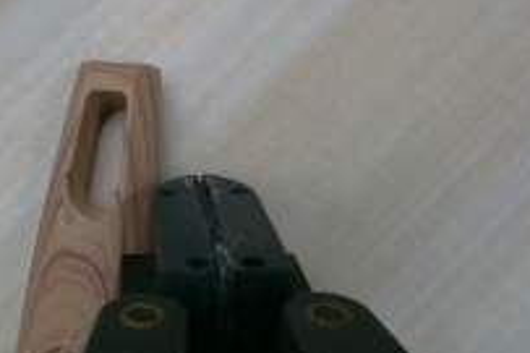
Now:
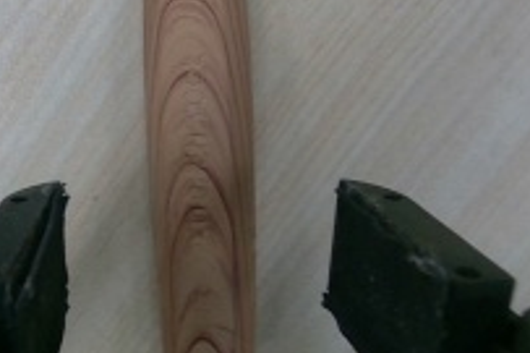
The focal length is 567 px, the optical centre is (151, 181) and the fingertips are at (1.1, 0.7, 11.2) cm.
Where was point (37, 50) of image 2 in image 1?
out of view
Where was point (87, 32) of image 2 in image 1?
out of view
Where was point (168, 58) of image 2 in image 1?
[41, 325]
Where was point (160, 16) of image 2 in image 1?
[43, 272]
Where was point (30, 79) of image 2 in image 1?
out of view
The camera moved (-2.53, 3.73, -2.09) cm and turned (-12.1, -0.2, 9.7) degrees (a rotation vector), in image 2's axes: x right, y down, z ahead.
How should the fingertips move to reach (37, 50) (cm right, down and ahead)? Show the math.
In image 1: out of view, so can't triangulate
Depth by eye ≈ 15.6 cm
Right of the camera = (x - centre x) · depth / focal length = (37 - 151) · 15.6 / 567 = -3.1 cm
Down from the camera = (y - centre y) · depth / focal length = (50 - 181) · 15.6 / 567 = -3.6 cm
Offset = (right, down, depth) - fingertips = (-3.1, -3.6, 15.6) - (1.1, 0.7, 11.2) = (-4.2, -4.3, 4.4) cm
Between the fingers? no
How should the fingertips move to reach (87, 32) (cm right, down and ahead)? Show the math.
In image 1: out of view, so can't triangulate
Depth by eye ≈ 15.5 cm
Right of the camera = (x - centre x) · depth / focal length = (87 - 151) · 15.5 / 567 = -1.7 cm
Down from the camera = (y - centre y) · depth / focal length = (32 - 181) · 15.5 / 567 = -4.1 cm
Offset = (right, down, depth) - fingertips = (-1.7, -4.1, 15.5) - (1.1, 0.7, 11.2) = (-2.8, -4.8, 4.3) cm
Between the fingers? no
